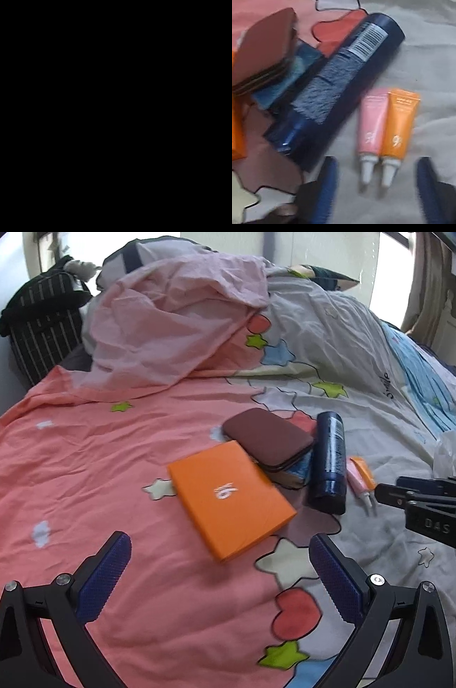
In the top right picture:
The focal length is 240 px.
Operator: Could a parallel gripper set to 0.02 meters close around the dark blue bottle located at (332, 91)? Answer yes or no.
Robot: No
Operator: What is the true 3D distance from the orange tube located at (399, 126) to the maroon zip case located at (264, 54)? (in meters) Round it.
Robot: ~0.12 meters
Operator: Give the depth of the maroon zip case located at (264, 54) relative to the camera. (in meters) Round it.
Robot: ~0.17 meters
